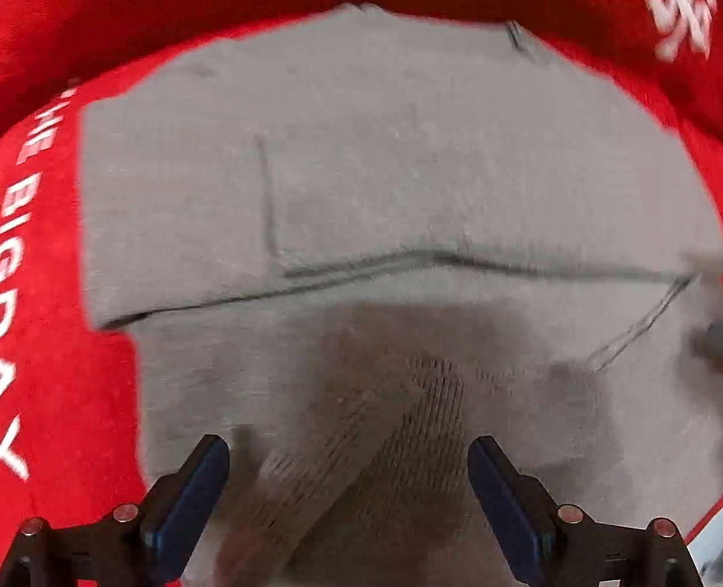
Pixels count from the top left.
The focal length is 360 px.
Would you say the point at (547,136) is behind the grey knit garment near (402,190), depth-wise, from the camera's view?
Yes
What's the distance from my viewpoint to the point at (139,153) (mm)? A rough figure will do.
154 mm
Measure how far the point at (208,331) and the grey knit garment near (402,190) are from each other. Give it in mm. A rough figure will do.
106 mm
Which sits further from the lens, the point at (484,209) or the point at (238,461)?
The point at (484,209)
